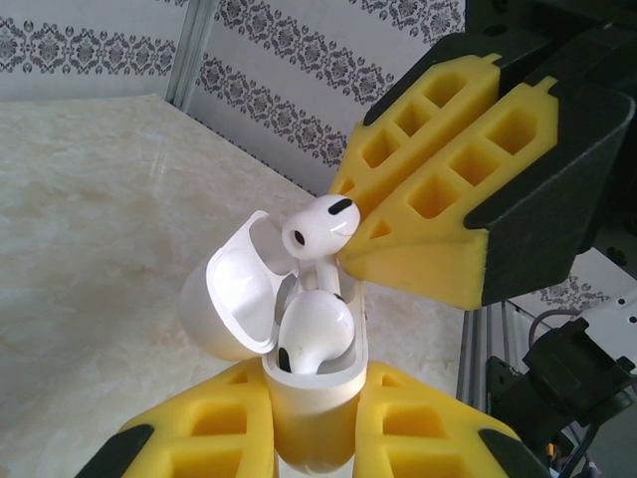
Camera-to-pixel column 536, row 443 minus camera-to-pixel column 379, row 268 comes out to three hundred eighteen millimetres.
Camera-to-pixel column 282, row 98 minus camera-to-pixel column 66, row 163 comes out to two hundred seventy-eight millimetres.
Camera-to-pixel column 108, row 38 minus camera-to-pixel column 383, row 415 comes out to five hundred sixty-four millimetres.
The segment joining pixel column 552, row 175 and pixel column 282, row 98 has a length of seven hundred forty-one millimetres.
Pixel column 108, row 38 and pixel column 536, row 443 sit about eight hundred twenty-seven millimetres from each other.
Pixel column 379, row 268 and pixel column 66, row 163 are five hundred eleven millimetres apart.
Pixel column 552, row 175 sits seventy-nine millimetres from the camera.
